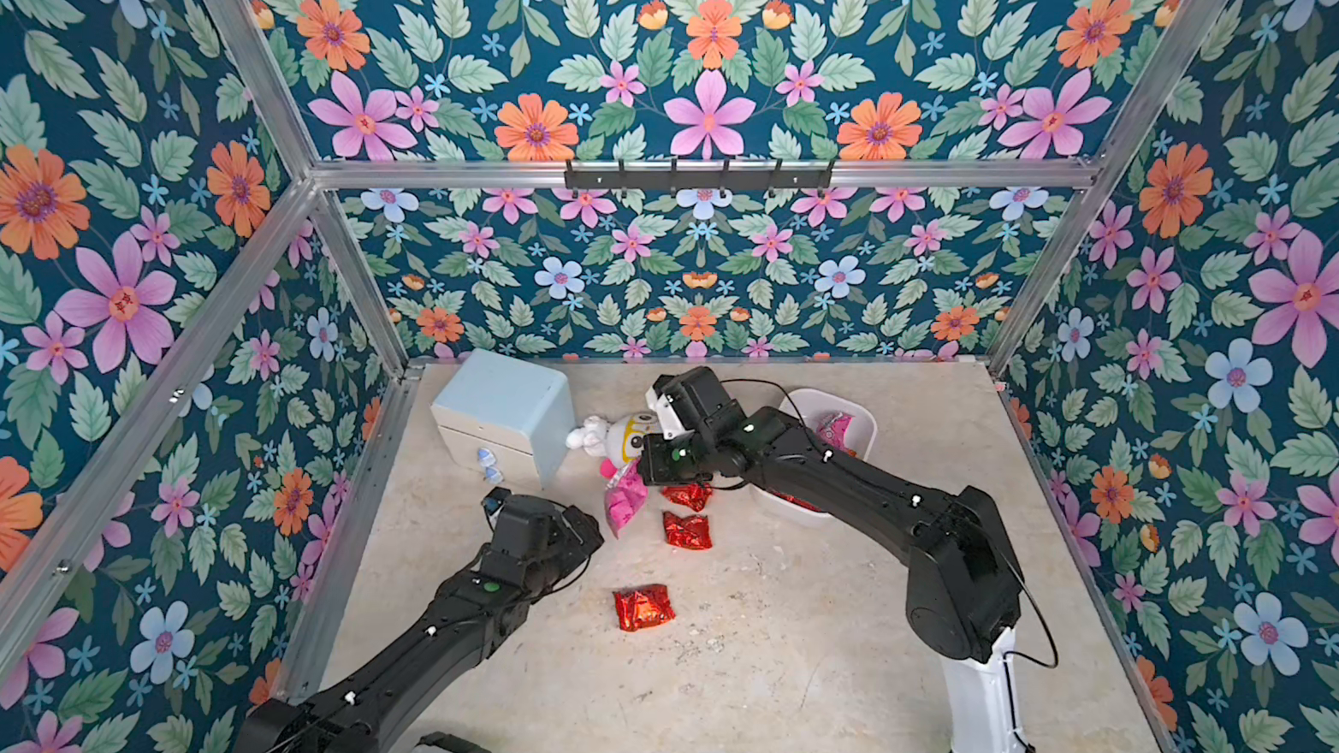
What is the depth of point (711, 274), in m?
1.12
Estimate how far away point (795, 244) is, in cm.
107.2
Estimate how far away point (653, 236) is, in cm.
105.6
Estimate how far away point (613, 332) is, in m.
1.22
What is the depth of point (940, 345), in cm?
124.2
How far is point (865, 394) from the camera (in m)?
1.18
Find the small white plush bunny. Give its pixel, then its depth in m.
(589, 435), 1.057 m
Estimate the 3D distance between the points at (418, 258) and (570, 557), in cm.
61.9
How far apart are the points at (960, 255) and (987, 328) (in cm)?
20.6
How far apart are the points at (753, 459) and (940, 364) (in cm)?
74.7
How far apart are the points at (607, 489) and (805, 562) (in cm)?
33.3
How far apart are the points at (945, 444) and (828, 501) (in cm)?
61.1
